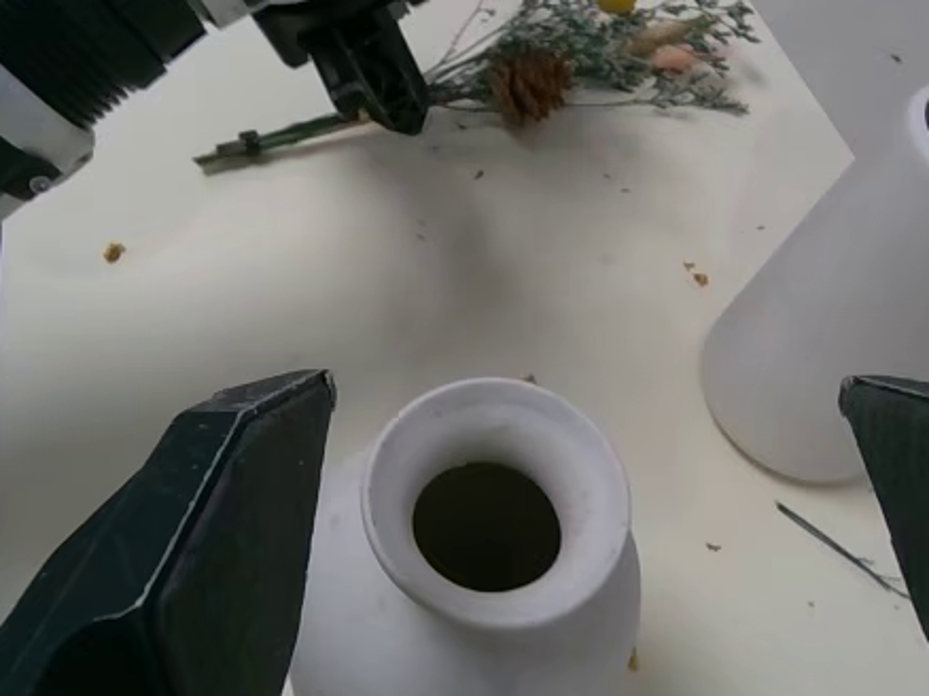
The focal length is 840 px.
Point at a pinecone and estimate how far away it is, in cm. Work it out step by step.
Position in the image: (527, 81)
Edges: (493, 99), (569, 72)
Size in pixels = √((569 - 493)² + (99 - 72)²) = 81 px
Actual size ≈ 3.8 cm
Distance = focal length · actual size / size in pixels = 840 · 3.8 / 81 = 39.4 cm
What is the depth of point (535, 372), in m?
0.321
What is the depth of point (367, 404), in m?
0.299
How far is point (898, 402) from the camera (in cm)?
9.1
